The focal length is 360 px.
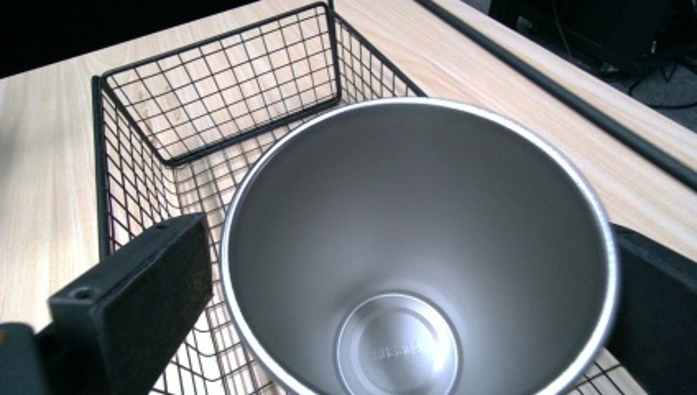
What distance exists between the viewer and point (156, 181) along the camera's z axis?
0.255 m

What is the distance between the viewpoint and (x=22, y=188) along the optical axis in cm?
26.3

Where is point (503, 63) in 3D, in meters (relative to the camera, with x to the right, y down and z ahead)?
(0.133, -0.114, 0.303)

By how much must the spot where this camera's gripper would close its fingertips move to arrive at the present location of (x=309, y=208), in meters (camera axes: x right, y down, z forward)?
(-0.021, -0.003, 0.007)

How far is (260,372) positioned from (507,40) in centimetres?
33.1

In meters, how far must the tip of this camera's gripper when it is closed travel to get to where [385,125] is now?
0.029

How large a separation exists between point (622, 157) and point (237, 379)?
0.265 m

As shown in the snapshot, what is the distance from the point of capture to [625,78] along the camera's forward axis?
1253 millimetres

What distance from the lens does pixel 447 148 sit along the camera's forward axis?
113 mm

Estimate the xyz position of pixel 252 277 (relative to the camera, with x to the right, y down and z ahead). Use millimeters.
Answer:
(-24, 20, 90)

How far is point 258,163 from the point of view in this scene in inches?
3.74

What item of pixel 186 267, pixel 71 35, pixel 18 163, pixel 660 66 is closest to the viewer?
pixel 186 267

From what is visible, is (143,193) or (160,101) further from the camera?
(160,101)

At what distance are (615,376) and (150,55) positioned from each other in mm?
447

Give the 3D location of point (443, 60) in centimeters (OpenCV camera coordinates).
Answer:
(8.4, -12.0, 31.3)

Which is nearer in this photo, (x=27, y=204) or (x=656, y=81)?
(x=27, y=204)

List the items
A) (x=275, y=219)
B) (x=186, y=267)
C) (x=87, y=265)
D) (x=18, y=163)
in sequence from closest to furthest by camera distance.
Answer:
(x=186, y=267) → (x=275, y=219) → (x=87, y=265) → (x=18, y=163)

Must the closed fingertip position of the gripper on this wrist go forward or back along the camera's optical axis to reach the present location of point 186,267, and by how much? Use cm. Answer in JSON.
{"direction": "back", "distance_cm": 3.6}

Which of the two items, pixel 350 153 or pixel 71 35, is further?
pixel 71 35

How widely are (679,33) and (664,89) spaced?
19.4cm

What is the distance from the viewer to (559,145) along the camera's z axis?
242 mm

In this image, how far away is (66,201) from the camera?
25.1 cm

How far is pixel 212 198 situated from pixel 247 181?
0.163 meters

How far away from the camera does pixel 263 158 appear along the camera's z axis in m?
0.096

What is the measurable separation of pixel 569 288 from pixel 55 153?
0.354 metres

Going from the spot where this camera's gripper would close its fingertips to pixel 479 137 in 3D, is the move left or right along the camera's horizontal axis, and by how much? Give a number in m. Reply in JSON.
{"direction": "right", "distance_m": 0.030}

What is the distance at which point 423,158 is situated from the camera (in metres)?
0.120
